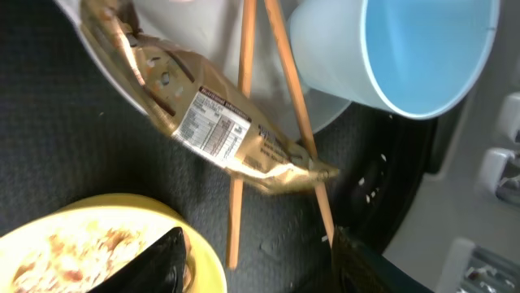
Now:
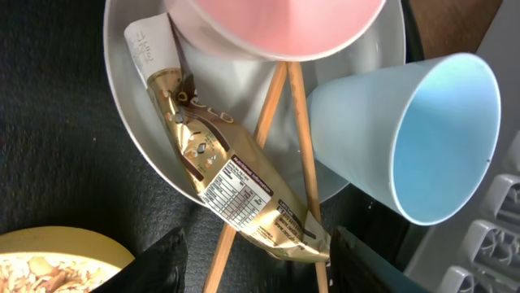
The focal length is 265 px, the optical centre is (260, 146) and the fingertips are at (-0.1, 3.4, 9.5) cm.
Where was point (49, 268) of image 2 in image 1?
[104, 231]
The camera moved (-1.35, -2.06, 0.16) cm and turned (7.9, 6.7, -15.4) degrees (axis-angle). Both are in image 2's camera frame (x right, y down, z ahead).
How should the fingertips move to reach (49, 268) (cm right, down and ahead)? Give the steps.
Same point in image 1: (104, 231)
Lens distortion: small
With the camera's turn undone = (104, 231) rotated by (-7.9, -6.7, 15.4) degrees = (25, 226)
Disparity in y = 226 - 268 = -42 px
Pixels from centre = 226 - 146 = 80 px
Depth = (focal length · move down - pixels from centre · move ahead) / disparity = (265 · (-2.06) - 80 · 0.16) / (-42) = (-545.9 - 12.8) / (-42) = -558.7 / (-42) = 13.3 cm
Right of the camera = (x - centre x) · depth / focal length = (49 - 260) · 13.3 / 265 = -10.6 cm
Down from the camera = (y - centre y) · depth / focal length = (268 - 146) · 13.3 / 265 = 6.1 cm
Offset = (right, down, depth) - fingertips = (-10.6, 6.1, 13.3) - (-0.1, 3.4, 9.5) = (-10.5, 2.7, 3.8) cm
Between the fingers? no
